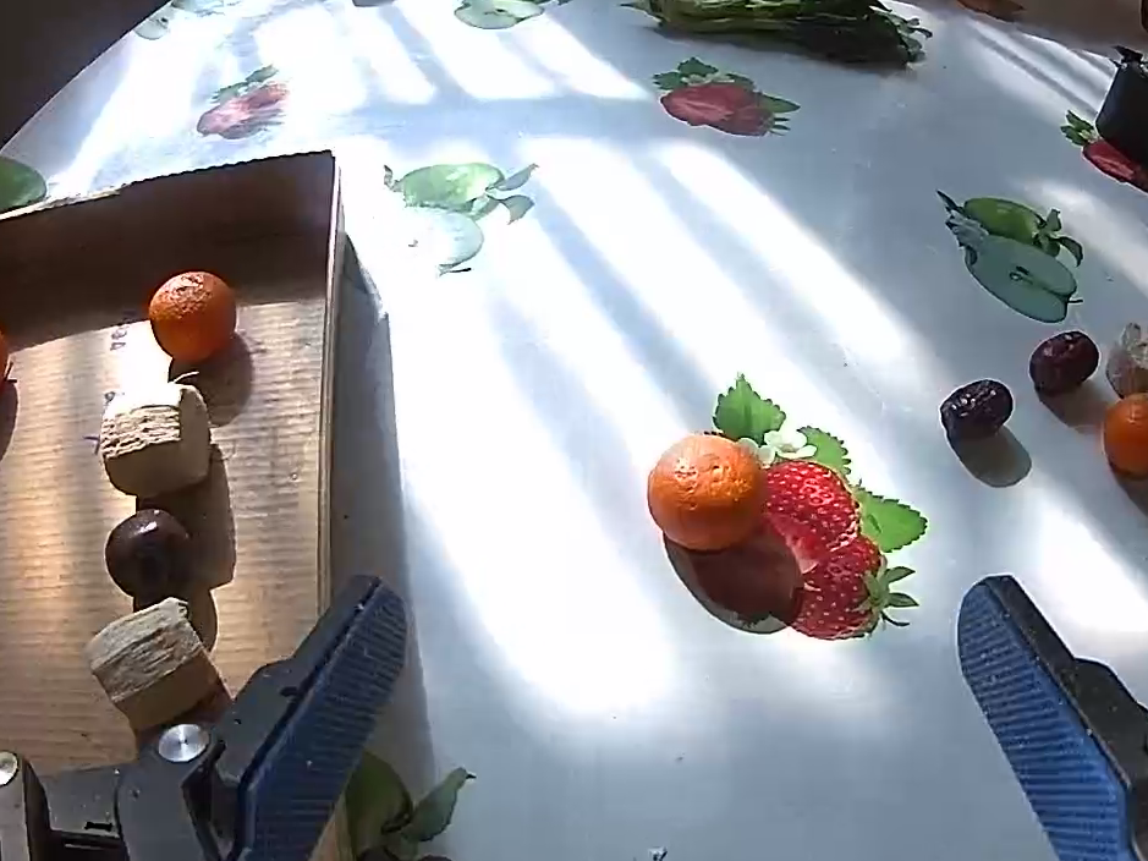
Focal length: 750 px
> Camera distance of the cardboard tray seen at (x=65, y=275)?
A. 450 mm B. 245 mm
B
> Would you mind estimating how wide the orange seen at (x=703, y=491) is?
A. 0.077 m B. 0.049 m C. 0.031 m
C
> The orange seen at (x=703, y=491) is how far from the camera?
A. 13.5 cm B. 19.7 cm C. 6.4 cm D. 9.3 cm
B
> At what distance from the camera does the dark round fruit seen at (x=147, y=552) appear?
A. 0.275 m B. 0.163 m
B
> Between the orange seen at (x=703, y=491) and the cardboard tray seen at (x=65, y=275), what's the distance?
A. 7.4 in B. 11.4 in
B
